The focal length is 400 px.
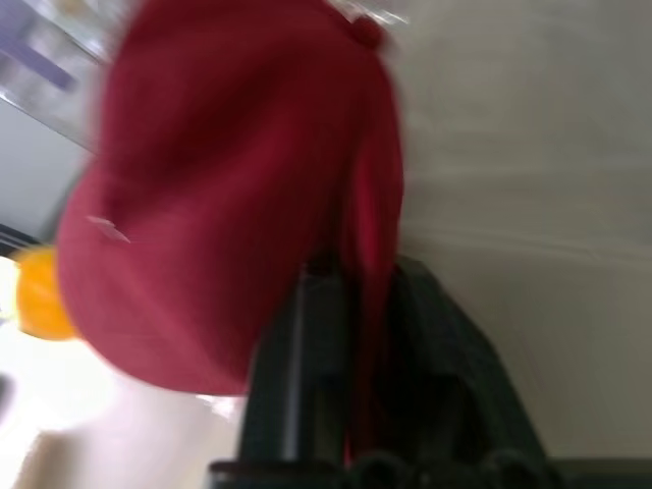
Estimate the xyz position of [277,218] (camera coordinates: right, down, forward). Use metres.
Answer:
(-0.010, -0.005, 0.079)

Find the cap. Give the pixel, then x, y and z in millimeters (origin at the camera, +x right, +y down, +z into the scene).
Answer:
(225, 183), at (-20, -13, 81)

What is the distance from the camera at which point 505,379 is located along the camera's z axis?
0.06 metres

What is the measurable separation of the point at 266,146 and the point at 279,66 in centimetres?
2.0

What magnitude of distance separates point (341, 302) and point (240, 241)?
0.97 inches

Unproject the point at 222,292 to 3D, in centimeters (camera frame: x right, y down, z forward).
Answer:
(-2.0, 0.9, 7.8)

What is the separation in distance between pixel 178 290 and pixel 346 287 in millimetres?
34

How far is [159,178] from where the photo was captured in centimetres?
8.6

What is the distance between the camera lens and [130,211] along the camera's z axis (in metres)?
0.09

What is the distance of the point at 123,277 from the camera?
0.09 metres

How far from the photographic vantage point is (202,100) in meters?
0.08

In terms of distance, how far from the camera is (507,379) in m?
0.06

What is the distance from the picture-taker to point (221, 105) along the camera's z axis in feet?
0.28

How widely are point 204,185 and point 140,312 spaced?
0.03 meters

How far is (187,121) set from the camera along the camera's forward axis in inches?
3.30
